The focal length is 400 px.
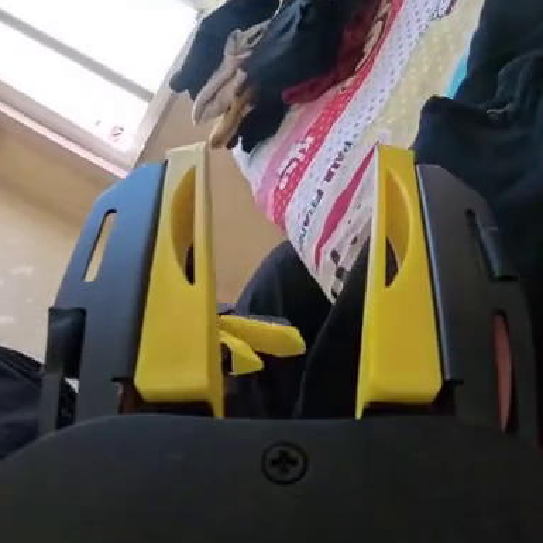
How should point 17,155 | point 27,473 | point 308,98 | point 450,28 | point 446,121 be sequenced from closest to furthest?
point 27,473, point 446,121, point 450,28, point 308,98, point 17,155

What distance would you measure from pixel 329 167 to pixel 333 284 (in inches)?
6.90

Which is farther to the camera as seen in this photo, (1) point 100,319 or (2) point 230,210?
(2) point 230,210

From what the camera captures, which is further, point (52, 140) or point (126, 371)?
point (52, 140)

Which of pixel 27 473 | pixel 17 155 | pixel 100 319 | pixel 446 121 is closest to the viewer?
pixel 27 473

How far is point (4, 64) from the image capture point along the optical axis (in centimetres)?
144.2

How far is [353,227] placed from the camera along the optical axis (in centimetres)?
41.5

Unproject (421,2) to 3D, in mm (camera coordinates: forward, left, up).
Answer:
(452, -219, 375)

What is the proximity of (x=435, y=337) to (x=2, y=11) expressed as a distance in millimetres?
2163

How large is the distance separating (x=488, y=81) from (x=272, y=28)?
60.6cm

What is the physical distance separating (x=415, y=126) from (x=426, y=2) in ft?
0.780

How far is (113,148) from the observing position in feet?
5.372

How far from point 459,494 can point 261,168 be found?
826 mm

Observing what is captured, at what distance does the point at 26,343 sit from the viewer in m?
0.985

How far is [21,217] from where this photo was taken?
1.456 metres

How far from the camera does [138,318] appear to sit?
0.076m

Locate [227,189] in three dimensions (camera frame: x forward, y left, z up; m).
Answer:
(1.784, 0.203, 0.368)

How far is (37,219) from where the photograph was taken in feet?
4.993

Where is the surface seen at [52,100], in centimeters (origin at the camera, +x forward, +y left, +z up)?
(155.3, 102.8, 72.5)

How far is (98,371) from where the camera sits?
0.070 meters

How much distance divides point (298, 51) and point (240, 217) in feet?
4.145

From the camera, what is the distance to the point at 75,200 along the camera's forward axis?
5.376 feet

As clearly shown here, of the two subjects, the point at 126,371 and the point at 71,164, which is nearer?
the point at 126,371
